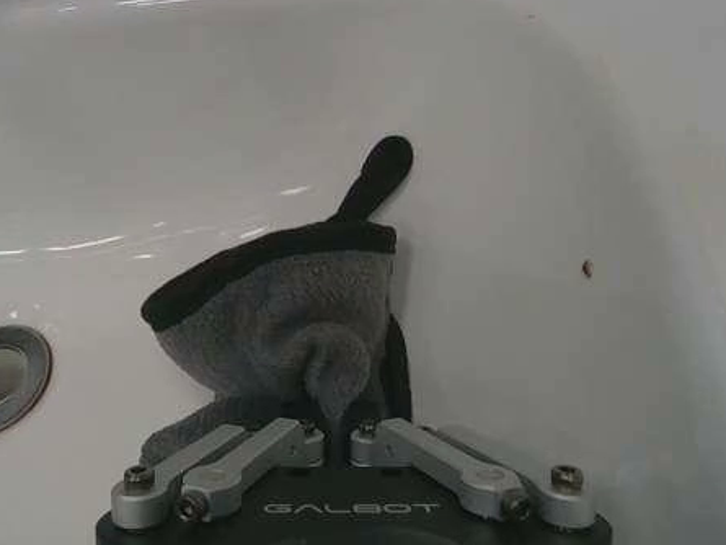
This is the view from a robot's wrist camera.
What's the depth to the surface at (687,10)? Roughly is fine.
It's 19 centimeters away.
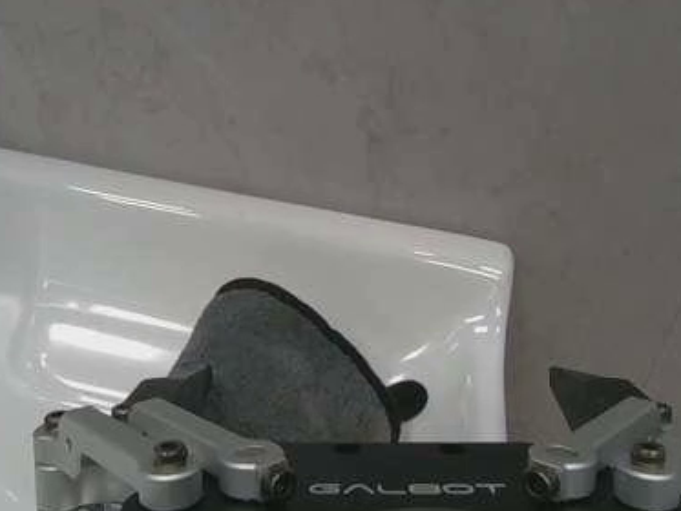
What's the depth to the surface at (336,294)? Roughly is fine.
It's 33 centimeters away.
